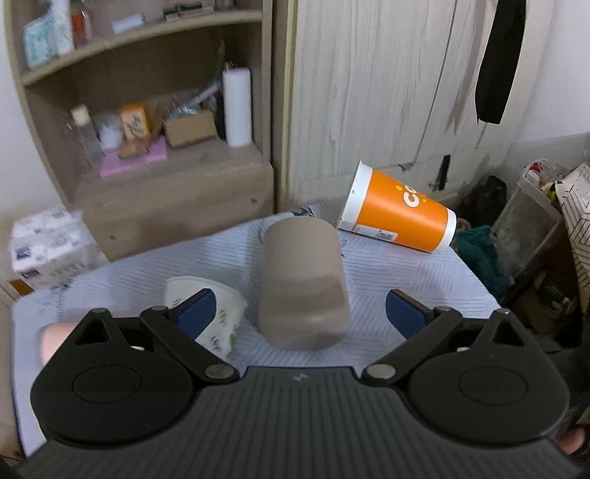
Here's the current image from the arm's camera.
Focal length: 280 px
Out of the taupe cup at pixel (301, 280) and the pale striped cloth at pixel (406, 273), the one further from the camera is the pale striped cloth.
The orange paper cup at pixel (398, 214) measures 0.068 m across.
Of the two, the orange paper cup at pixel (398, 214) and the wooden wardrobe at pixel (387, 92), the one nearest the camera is the orange paper cup.
